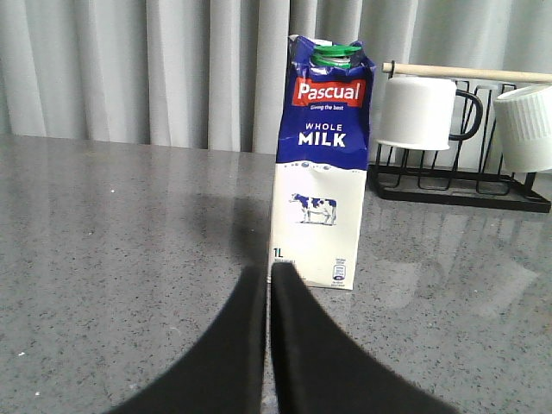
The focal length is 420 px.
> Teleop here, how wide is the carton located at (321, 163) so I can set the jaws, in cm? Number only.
7.0
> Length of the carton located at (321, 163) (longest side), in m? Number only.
0.192
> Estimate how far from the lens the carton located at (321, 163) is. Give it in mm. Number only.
327
